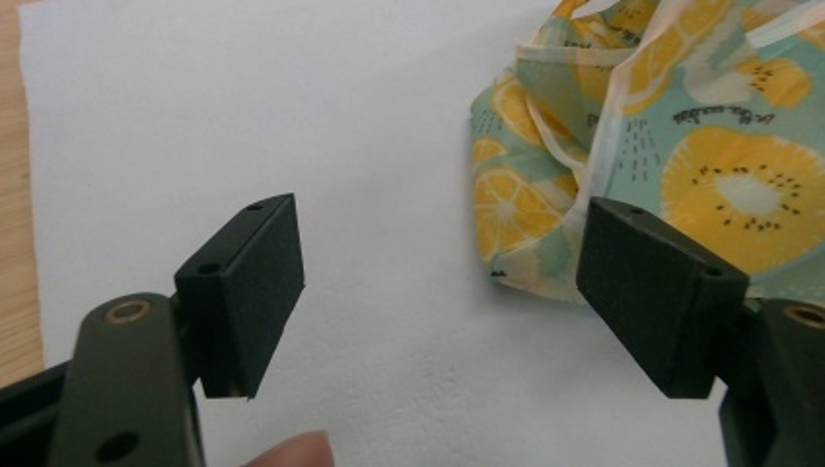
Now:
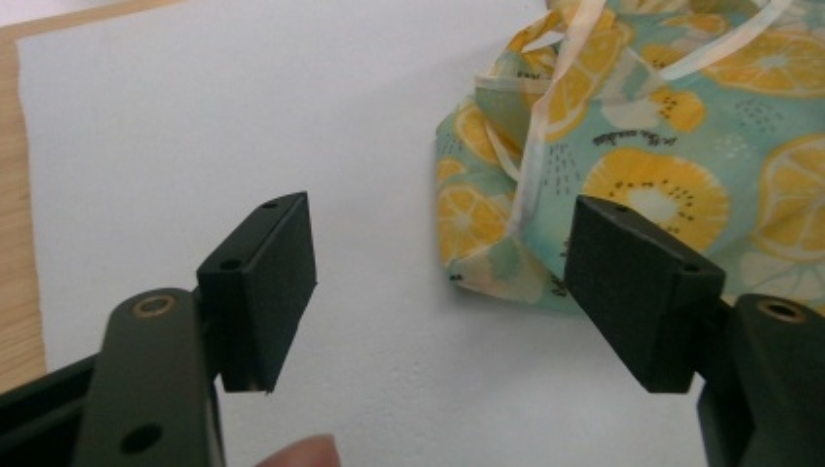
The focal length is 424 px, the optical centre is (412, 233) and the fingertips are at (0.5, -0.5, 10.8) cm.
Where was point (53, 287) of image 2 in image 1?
[52, 274]
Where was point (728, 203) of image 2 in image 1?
out of view
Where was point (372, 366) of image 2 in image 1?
[402, 371]
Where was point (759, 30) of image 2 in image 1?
out of view
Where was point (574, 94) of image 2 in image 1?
[660, 59]
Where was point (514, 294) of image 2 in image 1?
[564, 294]
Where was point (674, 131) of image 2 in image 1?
[770, 106]
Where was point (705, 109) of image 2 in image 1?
[809, 80]
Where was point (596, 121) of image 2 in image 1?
[677, 94]
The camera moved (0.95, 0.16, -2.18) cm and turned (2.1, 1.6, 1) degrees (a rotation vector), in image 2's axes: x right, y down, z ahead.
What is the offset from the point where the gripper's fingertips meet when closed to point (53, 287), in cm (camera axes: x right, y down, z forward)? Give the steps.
In image 1: (52, 274)
Lens distortion: small
Without the rotation = (52, 274) rotated by (-2.1, -1.6, -1) degrees = (30, 298)
Disparity in x = 30 − 53 = -23 px
Pixels from centre = 30 − 412 = -382 px
Depth = (focal length × move right − pixels from centre × move ahead) ÷ disparity = (424 × 0.95 − (-382) × (-2.18)) ÷ (-23) = (402.8 − 832.76) ÷ (-23) = -429.96 ÷ (-23) = 18.7 cm
Right of the camera ≈ -16.0 cm
Down from the camera ≈ 2.4 cm
Offset = (right, down, depth) − fingertips = (-16.0, 2.4, 18.7) − (0.5, -0.5, 10.8) = (-16.5, 2.9, 7.9) cm
Is that point where the fingertips would close? no
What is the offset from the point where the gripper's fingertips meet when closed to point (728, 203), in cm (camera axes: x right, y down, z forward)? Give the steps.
In image 1: out of view, so can't triangulate
Depth by eye ≈ 14.3 cm
Right of the camera = (x − centre x) × depth ÷ focal length = (728 − 412) × 14.3 ÷ 424 = 10.7 cm
Down from the camera = (y − centre y) × depth ÷ focal length = (203 − 233) × 14.3 ÷ 424 = -1.0 cm
Offset = (right, down, depth) − fingertips = (10.7, -1.0, 14.3) − (0.5, -0.5, 10.8) = (10.2, -0.5, 3.5) cm
Is that point where the fingertips would close? no
